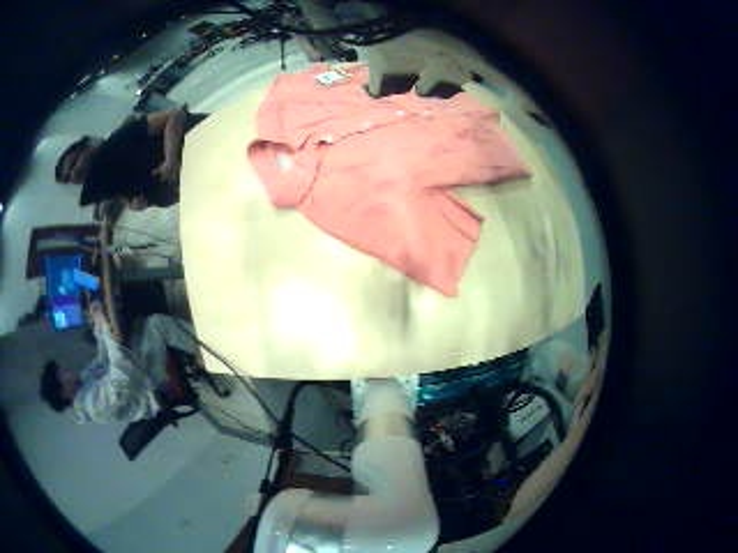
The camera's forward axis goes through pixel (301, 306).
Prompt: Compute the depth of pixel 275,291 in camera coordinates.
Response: Pixel 275,291 sits about 31.3 centimetres away.

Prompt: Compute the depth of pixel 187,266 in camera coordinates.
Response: Pixel 187,266 sits about 38.3 centimetres away.

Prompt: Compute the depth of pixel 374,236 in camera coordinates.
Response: Pixel 374,236 sits about 24.2 centimetres away.

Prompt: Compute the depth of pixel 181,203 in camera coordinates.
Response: Pixel 181,203 sits about 36.6 centimetres away.

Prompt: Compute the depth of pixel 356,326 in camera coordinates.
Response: Pixel 356,326 sits about 27.6 centimetres away.

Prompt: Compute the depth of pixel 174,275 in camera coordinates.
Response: Pixel 174,275 sits about 103.8 centimetres away.

